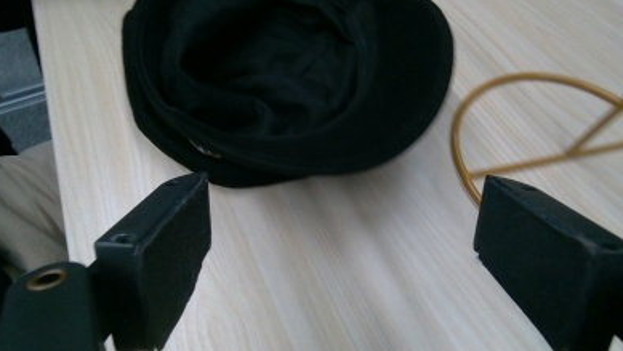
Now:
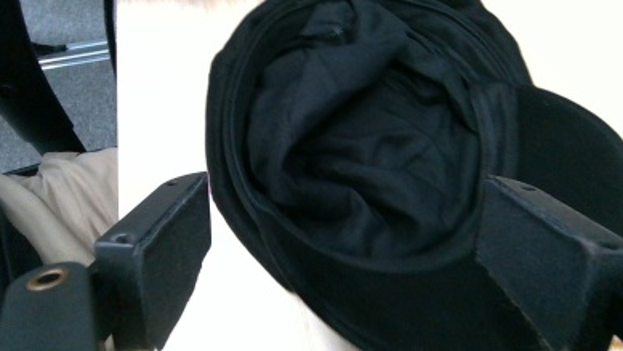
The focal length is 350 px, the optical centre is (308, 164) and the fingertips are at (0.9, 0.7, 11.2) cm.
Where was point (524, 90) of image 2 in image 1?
out of view
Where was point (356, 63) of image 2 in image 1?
out of view
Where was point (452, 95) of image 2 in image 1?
[329, 18]
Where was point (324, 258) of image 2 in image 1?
[244, 139]
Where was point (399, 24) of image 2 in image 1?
out of view
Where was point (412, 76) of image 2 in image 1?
[296, 10]
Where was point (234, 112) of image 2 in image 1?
[143, 46]
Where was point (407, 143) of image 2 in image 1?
[298, 58]
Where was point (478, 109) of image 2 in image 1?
[351, 25]
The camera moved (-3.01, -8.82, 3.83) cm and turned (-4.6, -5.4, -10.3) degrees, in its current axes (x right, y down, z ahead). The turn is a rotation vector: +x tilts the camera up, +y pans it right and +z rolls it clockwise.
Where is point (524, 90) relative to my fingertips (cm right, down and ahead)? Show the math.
Same point in image 1: out of view, so can't triangulate
Estimated depth ≈ 21.0 cm
Right of the camera ≈ 13.1 cm
Down from the camera ≈ -4.5 cm
Offset = (right, down, depth) - fingertips = (13.1, -4.5, 21.0) - (0.9, 0.7, 11.2) = (12.2, -5.2, 9.8) cm
Between the fingers? no
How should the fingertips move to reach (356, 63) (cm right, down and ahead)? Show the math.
Same point in image 1: out of view, so can't triangulate
Estimated depth ≈ 21.0 cm
Right of the camera = (x - centre x) · depth / focal length = (356 - 308) · 21.0 / 350 = 2.9 cm
Down from the camera = (y - centre y) · depth / focal length = (63 - 164) · 21.0 / 350 = -6.1 cm
Offset = (right, down, depth) - fingertips = (2.9, -6.1, 21.0) - (0.9, 0.7, 11.2) = (2.0, -6.8, 9.8) cm
Between the fingers? no
